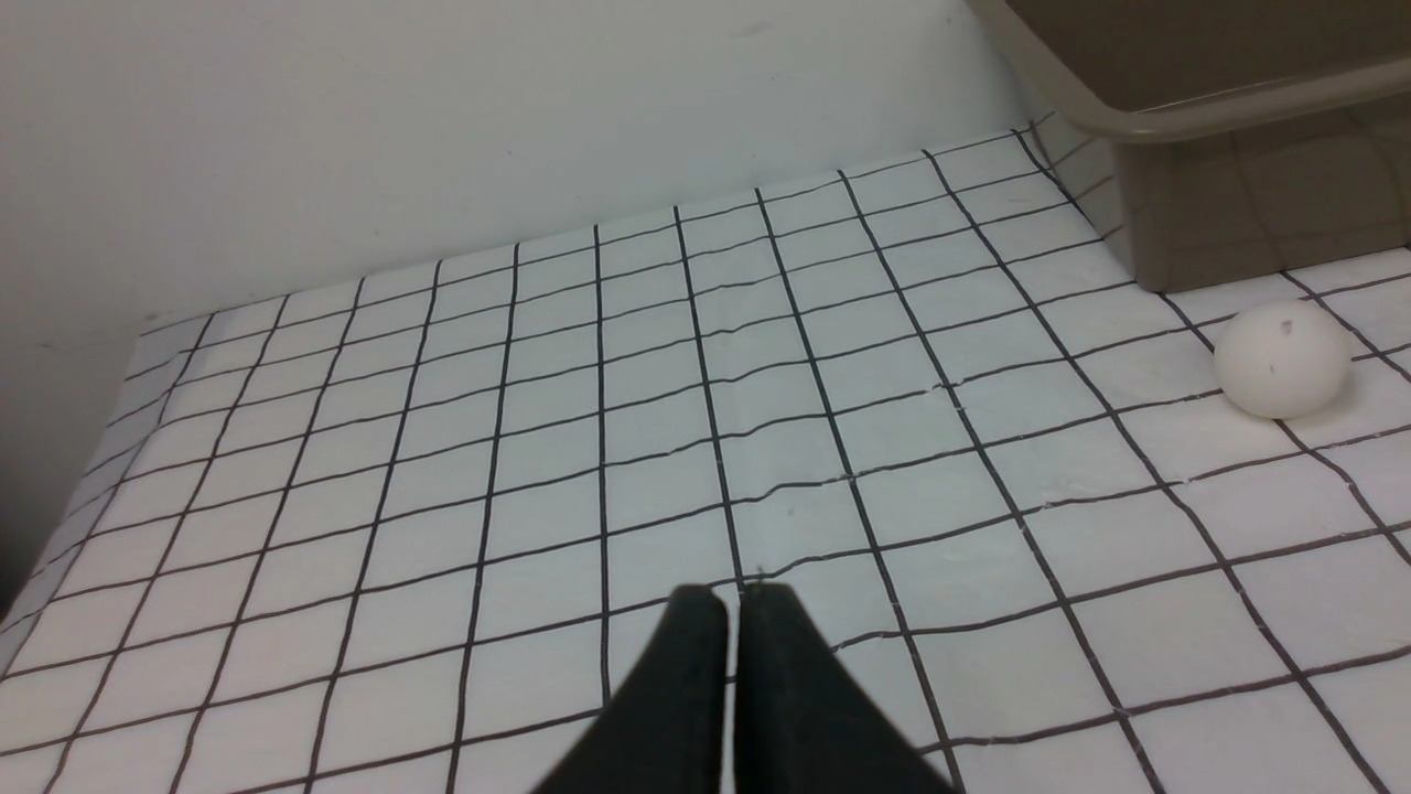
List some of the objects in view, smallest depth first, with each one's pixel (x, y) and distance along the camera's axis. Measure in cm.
white ball: [1284, 360]; 32.9 cm
brown plastic bin: [1205, 142]; 36.0 cm

